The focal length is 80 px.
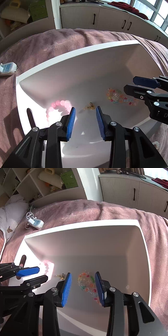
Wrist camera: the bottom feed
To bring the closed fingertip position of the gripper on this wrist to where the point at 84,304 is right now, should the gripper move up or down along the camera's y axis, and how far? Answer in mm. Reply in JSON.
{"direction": "down", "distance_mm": 80}

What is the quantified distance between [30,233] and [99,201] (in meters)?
0.625

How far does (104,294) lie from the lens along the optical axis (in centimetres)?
6.9

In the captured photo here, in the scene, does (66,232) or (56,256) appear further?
(56,256)

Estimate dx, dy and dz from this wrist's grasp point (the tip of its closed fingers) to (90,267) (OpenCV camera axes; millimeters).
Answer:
(16, -3, 65)

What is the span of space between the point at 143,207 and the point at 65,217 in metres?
0.732

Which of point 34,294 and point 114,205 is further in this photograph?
point 114,205

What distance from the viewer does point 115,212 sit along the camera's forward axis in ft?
0.825

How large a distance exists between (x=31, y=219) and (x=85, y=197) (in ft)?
1.164

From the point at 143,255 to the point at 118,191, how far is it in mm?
742

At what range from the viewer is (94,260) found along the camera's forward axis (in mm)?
198

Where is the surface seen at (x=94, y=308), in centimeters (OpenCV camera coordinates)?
(2.3, 12.3, 14.1)

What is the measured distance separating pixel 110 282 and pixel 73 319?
0.126 metres

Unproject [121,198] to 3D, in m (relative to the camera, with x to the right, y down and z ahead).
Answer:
(0.358, -0.510, 0.571)

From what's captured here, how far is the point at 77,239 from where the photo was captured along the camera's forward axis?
159 millimetres

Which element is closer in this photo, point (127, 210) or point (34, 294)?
point (34, 294)

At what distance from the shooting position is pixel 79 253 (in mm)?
207

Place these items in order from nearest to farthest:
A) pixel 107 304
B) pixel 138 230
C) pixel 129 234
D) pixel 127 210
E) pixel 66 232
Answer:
pixel 107 304 < pixel 138 230 < pixel 129 234 < pixel 66 232 < pixel 127 210

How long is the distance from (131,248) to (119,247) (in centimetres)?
2.7

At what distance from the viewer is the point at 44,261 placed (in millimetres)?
248

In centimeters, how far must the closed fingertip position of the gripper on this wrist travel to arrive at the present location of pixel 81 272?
6.7

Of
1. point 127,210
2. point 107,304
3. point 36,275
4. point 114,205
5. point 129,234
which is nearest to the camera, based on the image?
point 107,304

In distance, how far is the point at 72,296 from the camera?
0.559 feet

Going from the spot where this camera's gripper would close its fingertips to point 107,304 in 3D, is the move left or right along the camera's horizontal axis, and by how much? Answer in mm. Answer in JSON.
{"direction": "right", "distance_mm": 22}

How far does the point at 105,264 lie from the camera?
0.607 feet

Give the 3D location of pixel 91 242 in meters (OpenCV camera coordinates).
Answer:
(0.015, -0.020, 0.158)

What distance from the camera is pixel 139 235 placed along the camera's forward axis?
96 mm
